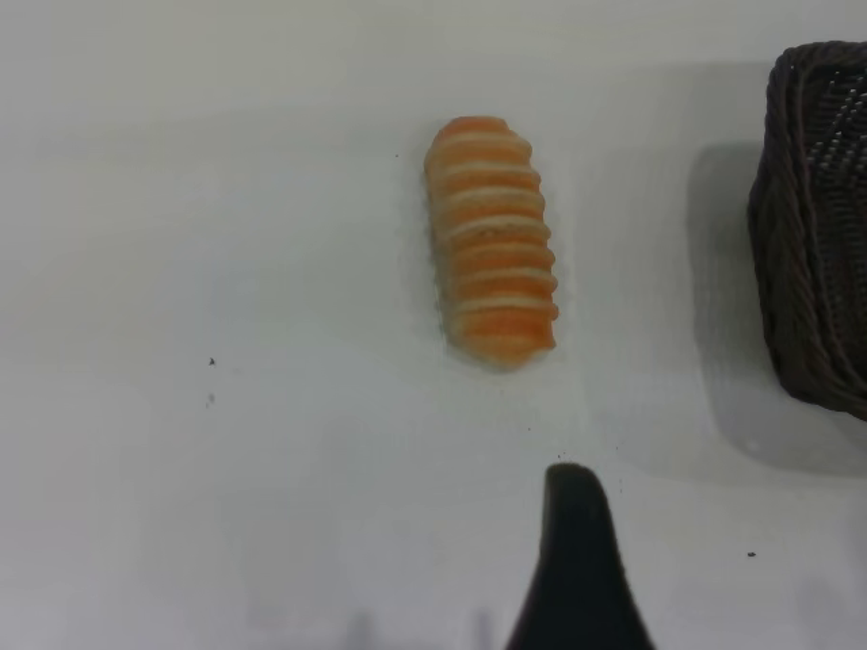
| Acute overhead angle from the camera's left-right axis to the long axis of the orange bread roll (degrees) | 84° |
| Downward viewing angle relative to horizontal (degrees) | 69° |
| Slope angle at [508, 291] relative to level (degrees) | 5° |
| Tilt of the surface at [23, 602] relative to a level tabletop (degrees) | 0° |
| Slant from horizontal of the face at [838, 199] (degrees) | 6° |
